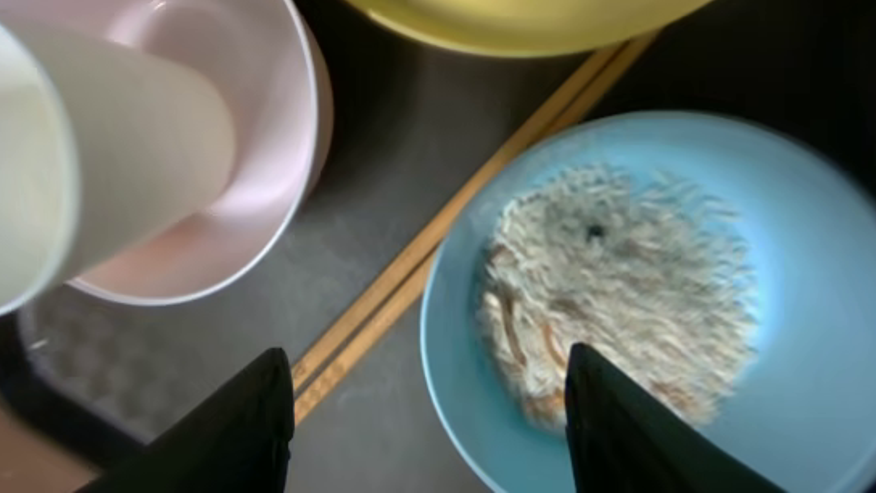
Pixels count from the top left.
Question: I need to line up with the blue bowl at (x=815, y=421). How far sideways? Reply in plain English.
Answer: Roughly 113 millimeters to the right.

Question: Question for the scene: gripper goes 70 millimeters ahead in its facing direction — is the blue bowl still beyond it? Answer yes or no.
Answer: No

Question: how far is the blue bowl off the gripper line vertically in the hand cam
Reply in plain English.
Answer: 47 millimeters down in the tool frame.

